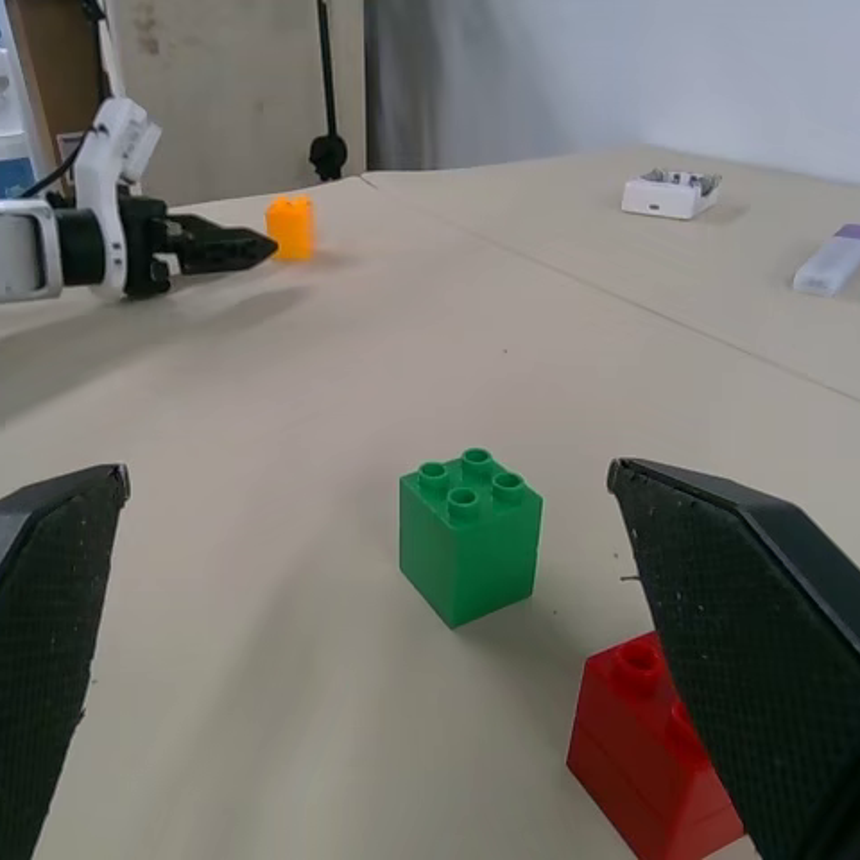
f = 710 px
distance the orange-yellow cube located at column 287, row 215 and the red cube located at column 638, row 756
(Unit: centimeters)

46.0

